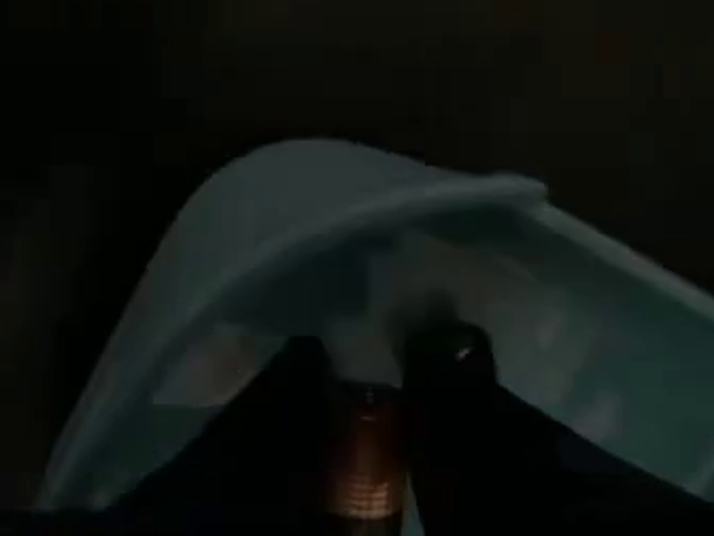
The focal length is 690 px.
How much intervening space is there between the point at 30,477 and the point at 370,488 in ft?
0.248

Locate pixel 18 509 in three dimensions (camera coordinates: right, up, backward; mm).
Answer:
(-69, -49, -134)

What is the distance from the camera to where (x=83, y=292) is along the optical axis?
0.392 feet

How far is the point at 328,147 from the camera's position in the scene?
0.120 meters

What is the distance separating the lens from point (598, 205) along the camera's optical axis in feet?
0.477

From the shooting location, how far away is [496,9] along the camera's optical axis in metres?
0.121

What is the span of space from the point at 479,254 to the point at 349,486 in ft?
0.167

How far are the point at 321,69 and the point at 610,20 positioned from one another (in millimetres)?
55

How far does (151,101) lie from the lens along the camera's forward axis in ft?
0.358

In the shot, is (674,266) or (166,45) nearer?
(166,45)

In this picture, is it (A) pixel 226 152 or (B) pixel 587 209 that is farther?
(B) pixel 587 209

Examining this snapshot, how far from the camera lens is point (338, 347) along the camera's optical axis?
122 mm

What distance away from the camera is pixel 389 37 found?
0.117 metres

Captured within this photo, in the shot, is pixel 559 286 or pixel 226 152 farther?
pixel 559 286

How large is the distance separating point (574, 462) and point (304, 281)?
61mm

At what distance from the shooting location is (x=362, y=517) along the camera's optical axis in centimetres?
9.8

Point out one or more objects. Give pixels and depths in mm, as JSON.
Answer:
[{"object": "teal tray", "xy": [630, 371], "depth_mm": 151}, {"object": "copper-and-black battery", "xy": [358, 466], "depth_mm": 98}]

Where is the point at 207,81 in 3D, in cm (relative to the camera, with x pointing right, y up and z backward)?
(-2.5, 3.1, -11.1)
